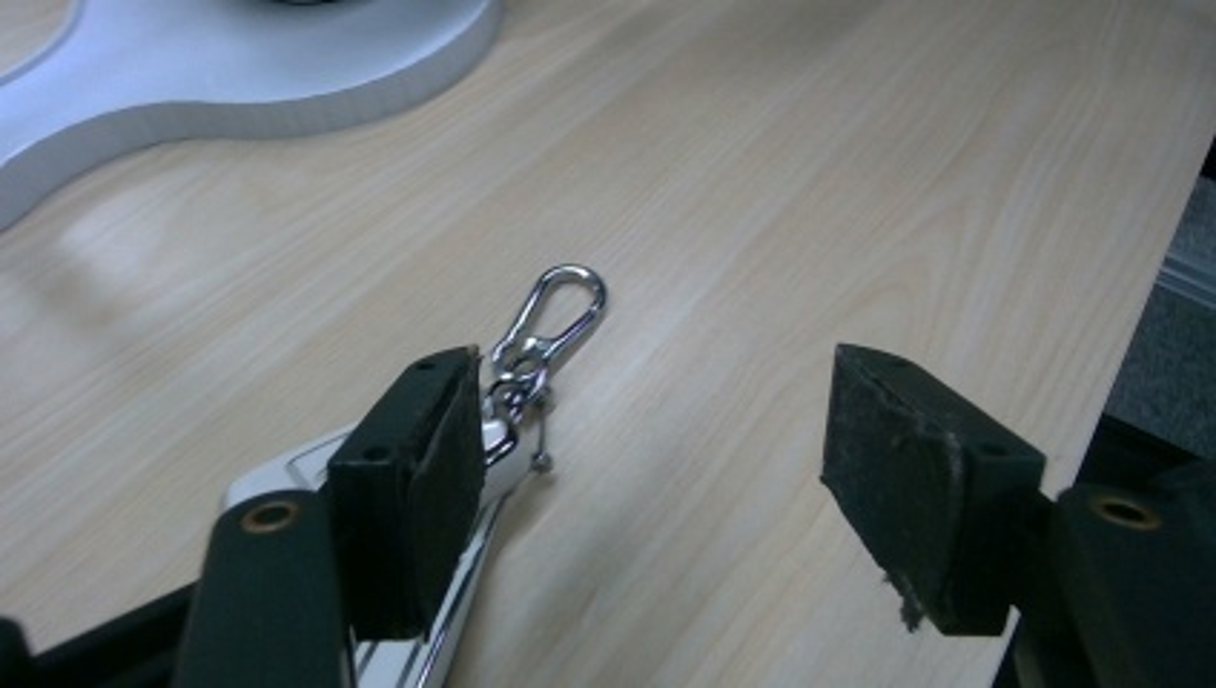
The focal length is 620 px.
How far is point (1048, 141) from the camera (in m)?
0.24
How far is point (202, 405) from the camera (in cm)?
16.8
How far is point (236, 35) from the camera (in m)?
0.24
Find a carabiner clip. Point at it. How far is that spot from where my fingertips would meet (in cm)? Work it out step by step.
Where the fingertips would meet: pixel (661, 385), depth: about 11.4 cm
Carabiner clip: pixel (529, 354), depth: about 17.6 cm
Ahead = object depth - fingertip depth = 17.6 - 11.4 = 6.2 cm
Right of the fingertips: about -3.2 cm
Down from the fingertips: about -0.5 cm
Total distance = sqrt(ahead^2 + right^2 + down^2) = sqrt(6.2^2 + (-3.2)^2 + (-0.5)^2) = 7.0 cm
